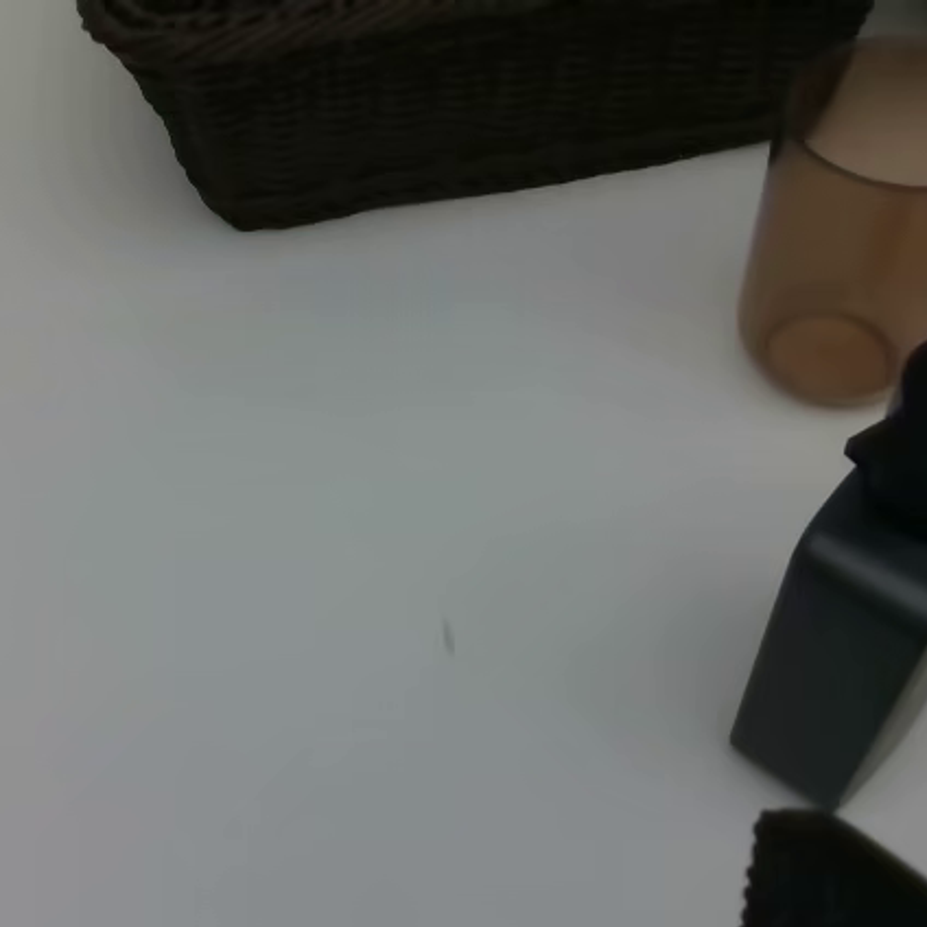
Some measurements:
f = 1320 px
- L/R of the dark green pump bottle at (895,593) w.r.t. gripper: right
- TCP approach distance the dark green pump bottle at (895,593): 14.8 cm
